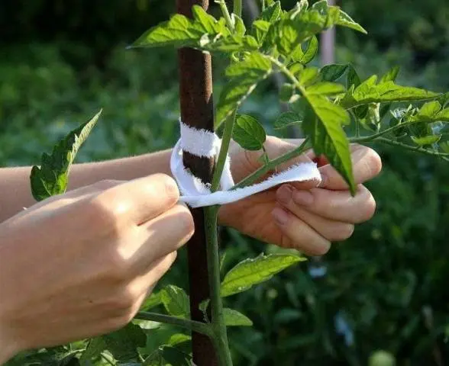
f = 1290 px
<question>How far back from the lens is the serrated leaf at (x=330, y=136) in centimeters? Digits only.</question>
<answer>87.1</answer>
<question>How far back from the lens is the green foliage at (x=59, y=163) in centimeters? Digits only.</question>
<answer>100.7</answer>
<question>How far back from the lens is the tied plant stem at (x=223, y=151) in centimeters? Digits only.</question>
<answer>99.9</answer>
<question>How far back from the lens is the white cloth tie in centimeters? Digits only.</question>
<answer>99.9</answer>
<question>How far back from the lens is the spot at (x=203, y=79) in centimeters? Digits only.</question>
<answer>101.7</answer>
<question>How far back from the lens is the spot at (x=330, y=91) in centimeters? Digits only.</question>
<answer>88.2</answer>
